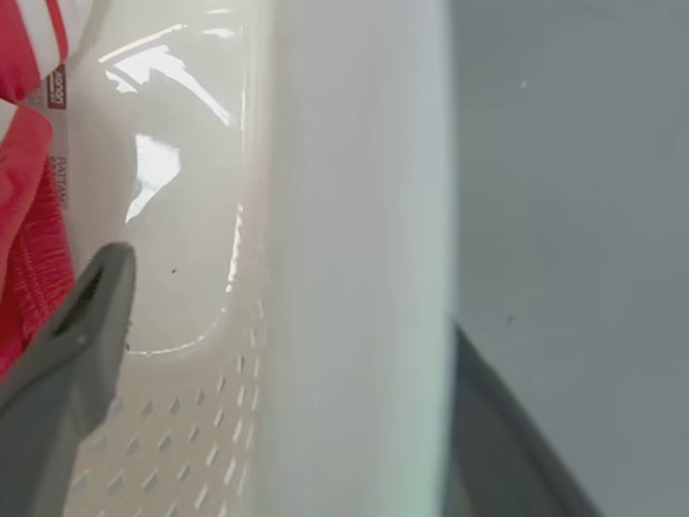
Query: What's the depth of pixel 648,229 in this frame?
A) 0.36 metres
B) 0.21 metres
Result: B)
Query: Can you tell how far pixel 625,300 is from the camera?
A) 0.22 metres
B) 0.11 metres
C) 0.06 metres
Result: A)
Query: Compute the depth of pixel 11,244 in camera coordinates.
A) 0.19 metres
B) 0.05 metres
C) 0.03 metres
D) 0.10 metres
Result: A)
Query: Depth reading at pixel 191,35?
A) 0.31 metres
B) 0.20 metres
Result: B)
